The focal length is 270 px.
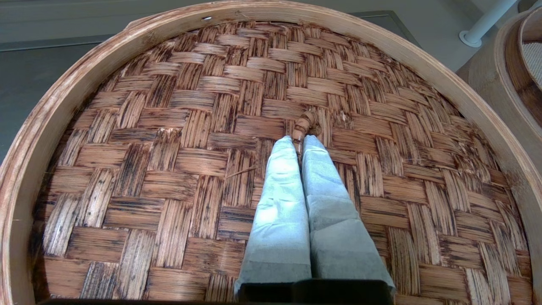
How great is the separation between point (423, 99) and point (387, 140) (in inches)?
2.08

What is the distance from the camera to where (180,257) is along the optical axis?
0.389 feet

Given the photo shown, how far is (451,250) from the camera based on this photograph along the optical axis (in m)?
0.13

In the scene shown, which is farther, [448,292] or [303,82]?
[303,82]

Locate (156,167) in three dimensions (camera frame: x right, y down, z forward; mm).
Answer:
(-59, 7, 137)

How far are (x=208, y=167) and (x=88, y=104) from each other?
0.08 meters

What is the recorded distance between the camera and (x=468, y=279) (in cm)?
12.9

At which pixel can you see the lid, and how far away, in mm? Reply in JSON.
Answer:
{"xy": [169, 148], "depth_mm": 143}

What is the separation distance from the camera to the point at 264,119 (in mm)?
160

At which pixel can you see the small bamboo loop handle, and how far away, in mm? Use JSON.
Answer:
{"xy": [306, 122], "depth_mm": 160}

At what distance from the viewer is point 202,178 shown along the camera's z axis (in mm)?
137

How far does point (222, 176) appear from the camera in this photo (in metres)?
0.14

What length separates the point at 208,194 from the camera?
0.438 feet

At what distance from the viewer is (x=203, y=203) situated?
0.431 feet

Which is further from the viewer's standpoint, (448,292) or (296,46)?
(296,46)

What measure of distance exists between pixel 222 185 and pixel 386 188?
3.40 inches

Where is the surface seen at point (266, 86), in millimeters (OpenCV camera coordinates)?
(-3, -43, 172)

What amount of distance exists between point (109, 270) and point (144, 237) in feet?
0.06
